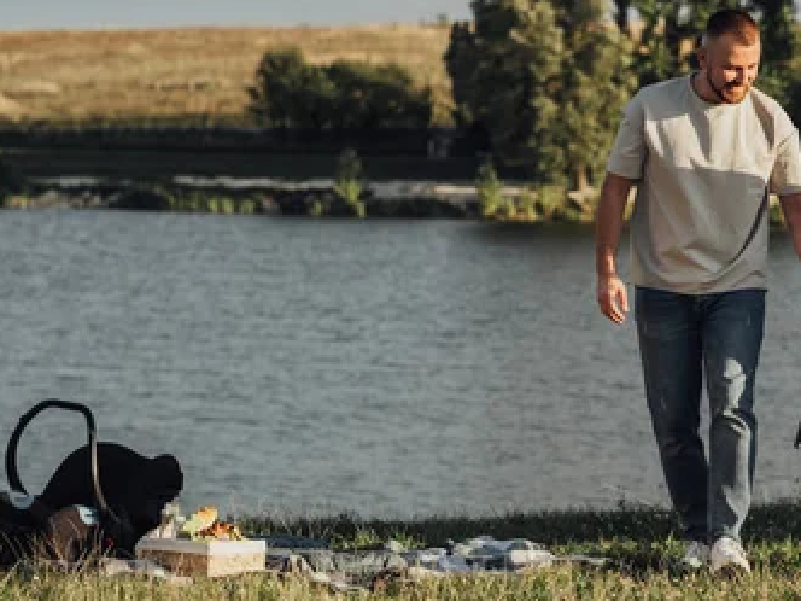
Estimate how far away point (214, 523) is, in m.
9.328
